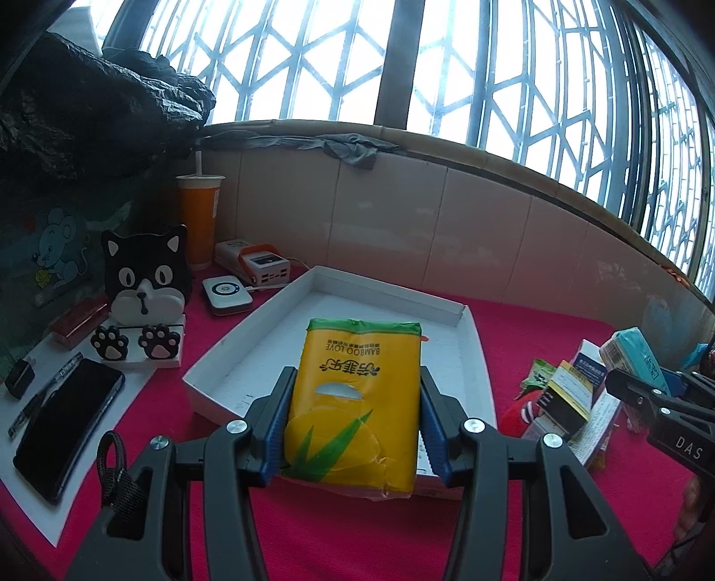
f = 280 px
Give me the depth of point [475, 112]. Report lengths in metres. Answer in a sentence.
Seen from the camera, point [475, 112] lies at a depth of 0.519 m.

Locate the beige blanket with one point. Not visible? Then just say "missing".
missing

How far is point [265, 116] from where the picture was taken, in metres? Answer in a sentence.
Point [265, 116] sits 0.596 m from the camera.

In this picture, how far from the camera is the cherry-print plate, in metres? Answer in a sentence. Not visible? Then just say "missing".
missing

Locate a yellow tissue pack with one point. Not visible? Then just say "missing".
[355, 402]

